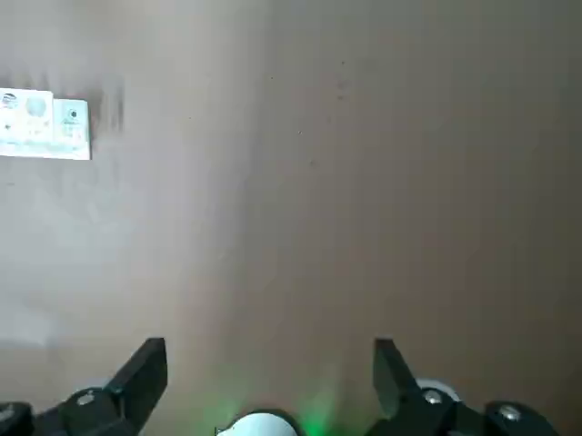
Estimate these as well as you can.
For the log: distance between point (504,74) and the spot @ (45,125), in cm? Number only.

73.3

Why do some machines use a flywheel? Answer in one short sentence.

A flywheel stores rotational energy to keep the machine's speed steady.

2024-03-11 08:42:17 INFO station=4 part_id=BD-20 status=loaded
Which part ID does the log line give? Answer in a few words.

BD-20

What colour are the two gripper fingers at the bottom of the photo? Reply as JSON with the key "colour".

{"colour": "black"}

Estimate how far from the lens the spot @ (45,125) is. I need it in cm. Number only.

51.5

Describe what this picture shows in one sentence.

A robot gripper's two open fingers reach over a mostly bare, dull brownish-grey surface, with a pale printed label or card at the left edge and a green glow near the bottom.

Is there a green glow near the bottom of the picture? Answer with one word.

Yes

